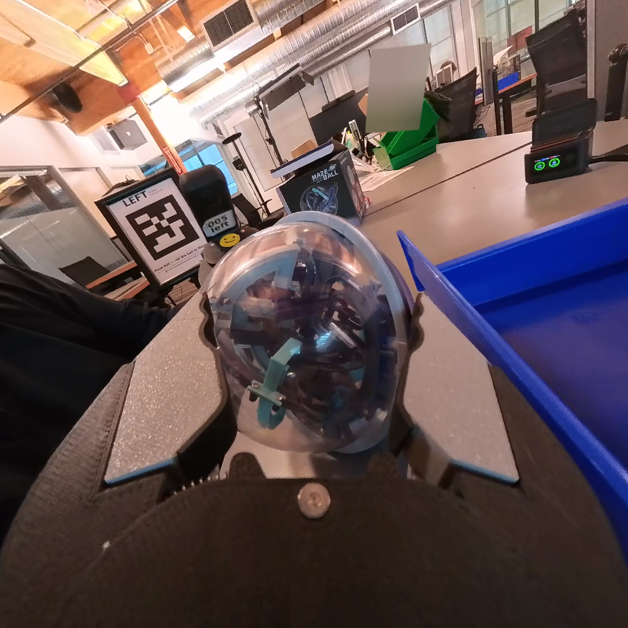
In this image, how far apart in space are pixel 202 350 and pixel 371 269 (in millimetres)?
86

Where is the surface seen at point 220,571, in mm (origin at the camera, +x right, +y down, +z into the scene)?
(-14, 40, 41)

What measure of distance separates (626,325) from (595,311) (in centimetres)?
2.2

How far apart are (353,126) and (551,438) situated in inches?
212.93

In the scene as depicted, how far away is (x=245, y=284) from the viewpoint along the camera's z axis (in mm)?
143

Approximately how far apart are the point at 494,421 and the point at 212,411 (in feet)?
0.238

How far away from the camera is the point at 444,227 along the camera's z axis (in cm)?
46.0

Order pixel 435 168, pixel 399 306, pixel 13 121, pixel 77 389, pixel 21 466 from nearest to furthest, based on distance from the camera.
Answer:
pixel 399 306 < pixel 21 466 < pixel 77 389 < pixel 435 168 < pixel 13 121

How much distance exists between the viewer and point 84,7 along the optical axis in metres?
3.173

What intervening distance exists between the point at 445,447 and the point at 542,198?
0.502 m

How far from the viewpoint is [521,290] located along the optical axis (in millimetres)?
257

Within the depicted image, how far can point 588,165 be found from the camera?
1.407ft

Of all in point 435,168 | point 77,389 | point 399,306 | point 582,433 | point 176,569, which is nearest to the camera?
point 176,569

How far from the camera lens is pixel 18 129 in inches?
145.51

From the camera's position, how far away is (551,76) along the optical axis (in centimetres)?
208.2

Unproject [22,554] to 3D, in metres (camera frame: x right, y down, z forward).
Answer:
(-0.050, 0.041, 0.046)

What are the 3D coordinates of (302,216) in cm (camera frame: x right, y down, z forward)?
(-0.7, -5.8, 15.9)

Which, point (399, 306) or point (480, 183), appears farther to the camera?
point (480, 183)

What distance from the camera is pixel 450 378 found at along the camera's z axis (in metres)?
0.081

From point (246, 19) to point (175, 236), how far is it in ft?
14.202

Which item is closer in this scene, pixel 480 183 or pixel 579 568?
pixel 579 568

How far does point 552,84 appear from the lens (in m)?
2.120

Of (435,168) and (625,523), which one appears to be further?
(435,168)
